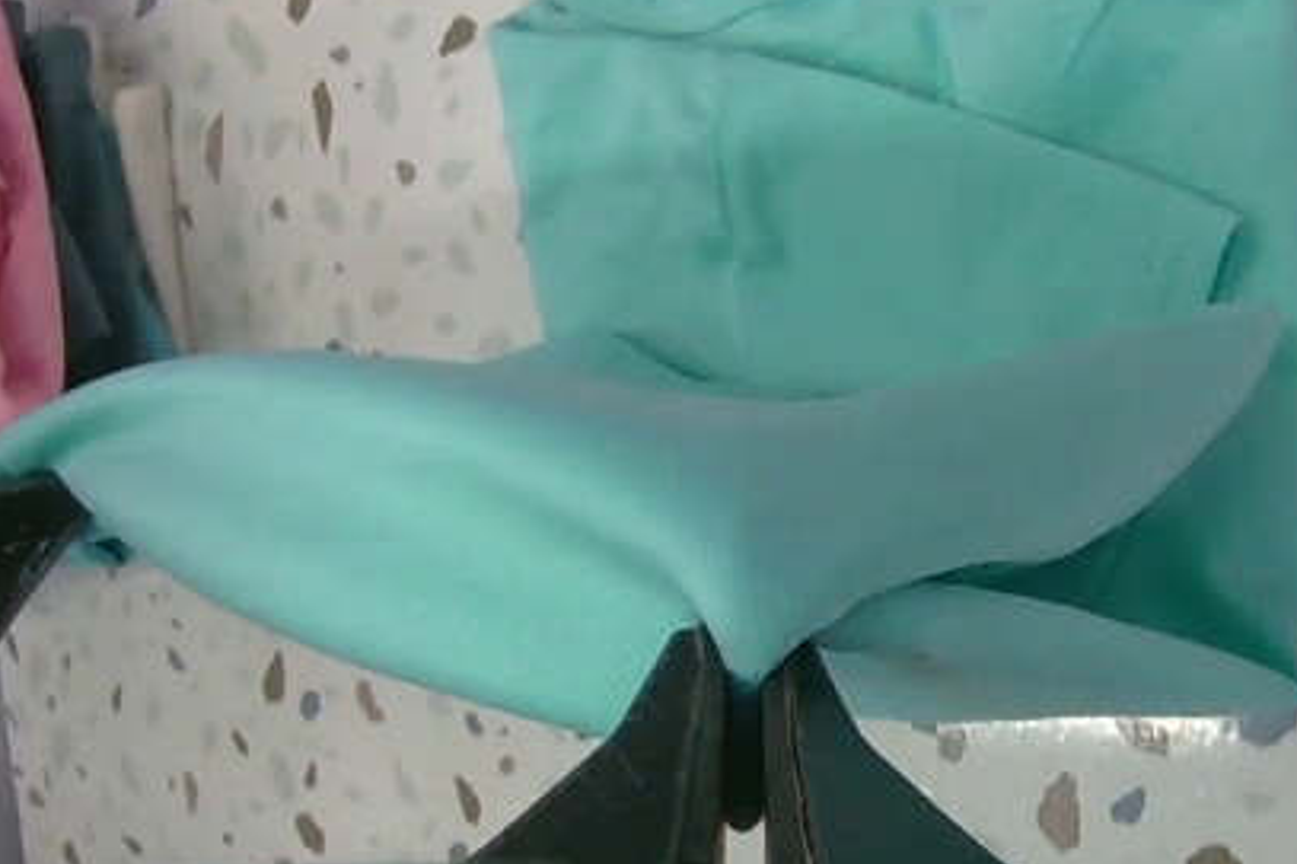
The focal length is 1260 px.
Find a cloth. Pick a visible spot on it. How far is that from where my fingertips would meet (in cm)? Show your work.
Where the fingertips would meet: at (746, 661), depth ≈ 14.9 cm
Cloth: at (141, 122), depth ≈ 51.3 cm
Forward = object depth − fingertip depth = 51.3 − 14.9 = 36.4 cm
Right of the fingertips ≈ -25.3 cm
Down from the fingertips ≈ -17.8 cm
Total distance = √(forward² + right² + down²) = √(36.4² + (-25.3)² + (-17.8)²) = 47.8 cm
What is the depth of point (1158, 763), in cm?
30.5
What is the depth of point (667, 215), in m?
0.365
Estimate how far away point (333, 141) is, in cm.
46.2
